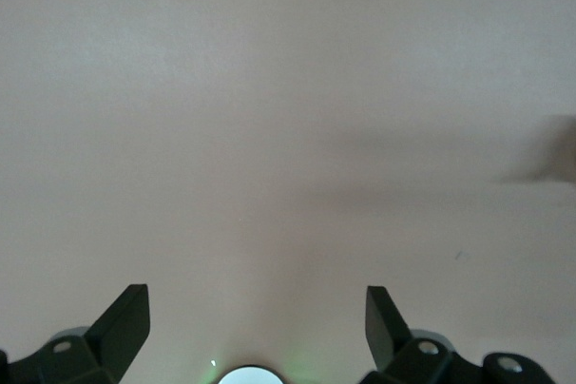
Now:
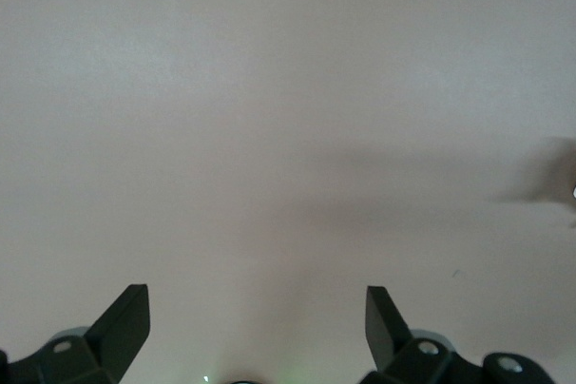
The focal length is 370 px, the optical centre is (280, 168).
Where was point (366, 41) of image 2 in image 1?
[362, 23]
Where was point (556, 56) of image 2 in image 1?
[560, 30]
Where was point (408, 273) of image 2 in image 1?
[410, 256]
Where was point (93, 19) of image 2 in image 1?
[85, 11]
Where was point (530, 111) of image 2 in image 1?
[534, 89]
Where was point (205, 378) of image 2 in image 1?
[213, 363]
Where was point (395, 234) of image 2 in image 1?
[397, 218]
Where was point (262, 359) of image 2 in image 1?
[268, 344]
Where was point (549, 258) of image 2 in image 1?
[555, 237]
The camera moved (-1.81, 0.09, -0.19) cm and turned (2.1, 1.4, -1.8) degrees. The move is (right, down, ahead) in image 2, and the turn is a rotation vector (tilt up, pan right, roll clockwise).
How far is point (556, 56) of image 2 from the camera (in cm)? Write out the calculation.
Match in image 1: (560, 30)
Lens distortion: small
With the camera's turn undone = (560, 30) rotated by (-2.1, -1.4, 1.8) degrees = (547, 56)
Shift in x = 547 − 556 = -9 px, too small to triangulate
Depth by eye ≈ 62.8 cm
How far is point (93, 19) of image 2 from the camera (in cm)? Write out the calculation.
Match in image 1: (85, 11)
Lens distortion: small
With the camera's turn undone = (85, 11) rotated by (-2.1, -1.4, 1.8) degrees = (81, 19)
Shift in x = 81 − 93 = -12 px
Pixels from centre = 81 − 280 = -199 px
Depth = (focal length × move right − pixels from centre × move ahead) ÷ shift = (370 × (-1.81) − (-199) × (-0.19)) ÷ (-12) = (-669.7 − 37.81) ÷ (-12) = -707.51 ÷ (-12) = 59.0 cm
